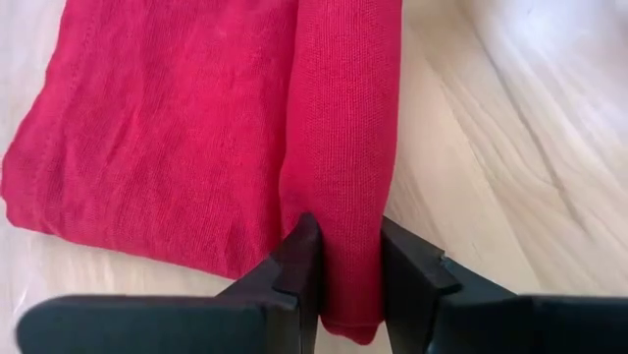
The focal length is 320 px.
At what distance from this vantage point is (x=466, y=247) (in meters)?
0.102

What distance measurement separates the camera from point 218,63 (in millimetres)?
131

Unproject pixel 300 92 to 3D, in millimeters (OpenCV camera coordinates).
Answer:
(-5, -26, 94)

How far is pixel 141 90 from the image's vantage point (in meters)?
0.132

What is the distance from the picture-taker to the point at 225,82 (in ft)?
0.425

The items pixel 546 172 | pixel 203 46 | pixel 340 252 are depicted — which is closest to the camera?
pixel 340 252

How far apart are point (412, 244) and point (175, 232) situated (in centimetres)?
8.6

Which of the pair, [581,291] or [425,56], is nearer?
[581,291]

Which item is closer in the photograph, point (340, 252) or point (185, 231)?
point (340, 252)

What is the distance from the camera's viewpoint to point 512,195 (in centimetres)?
10.7

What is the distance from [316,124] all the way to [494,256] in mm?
70

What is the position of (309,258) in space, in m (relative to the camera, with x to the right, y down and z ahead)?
(-0.002, 0.018, 0.074)

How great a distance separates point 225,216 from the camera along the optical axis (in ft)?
0.389

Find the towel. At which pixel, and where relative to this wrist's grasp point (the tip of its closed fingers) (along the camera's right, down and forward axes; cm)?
(196, 128), offset (-5.8, -4.0, 1.8)

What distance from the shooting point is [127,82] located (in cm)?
13.3

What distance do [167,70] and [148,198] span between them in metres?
0.055

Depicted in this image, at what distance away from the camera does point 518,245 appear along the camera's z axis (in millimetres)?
101

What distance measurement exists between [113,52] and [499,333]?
0.540ft
